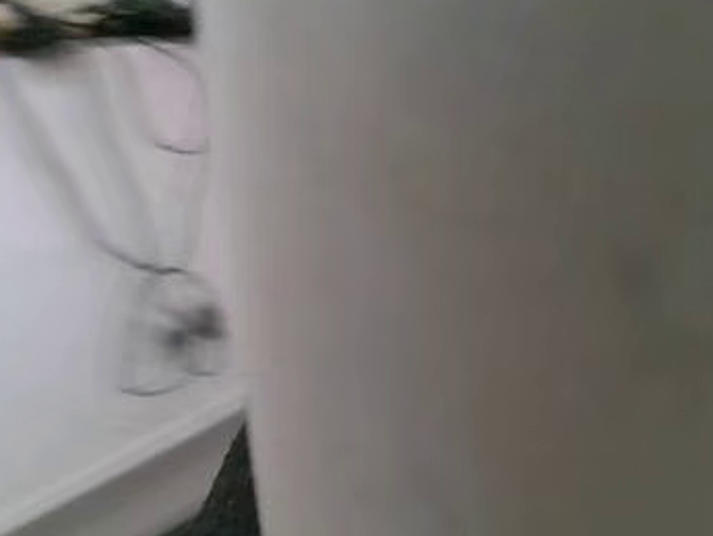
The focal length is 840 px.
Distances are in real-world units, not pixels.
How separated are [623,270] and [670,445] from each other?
1.1 cm

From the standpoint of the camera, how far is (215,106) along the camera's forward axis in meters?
0.050

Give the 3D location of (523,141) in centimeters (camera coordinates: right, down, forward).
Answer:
(0.8, -0.6, 4.1)

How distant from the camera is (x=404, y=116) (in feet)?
0.140

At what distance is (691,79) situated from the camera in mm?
39

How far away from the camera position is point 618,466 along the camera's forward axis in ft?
0.147

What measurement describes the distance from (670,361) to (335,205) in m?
0.020

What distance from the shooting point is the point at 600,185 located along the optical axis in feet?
0.134

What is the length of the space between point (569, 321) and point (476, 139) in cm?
1.1

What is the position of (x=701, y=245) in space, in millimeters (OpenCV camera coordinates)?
(17, -1, 41)

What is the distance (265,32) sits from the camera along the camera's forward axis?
4.6 cm

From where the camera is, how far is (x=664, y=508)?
0.045 m

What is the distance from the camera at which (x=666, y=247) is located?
0.041m

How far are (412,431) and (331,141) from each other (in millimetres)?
17

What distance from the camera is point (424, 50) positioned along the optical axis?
0.041 meters

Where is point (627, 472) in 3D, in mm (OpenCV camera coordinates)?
(15, 11, 45)

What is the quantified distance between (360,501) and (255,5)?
2.9cm
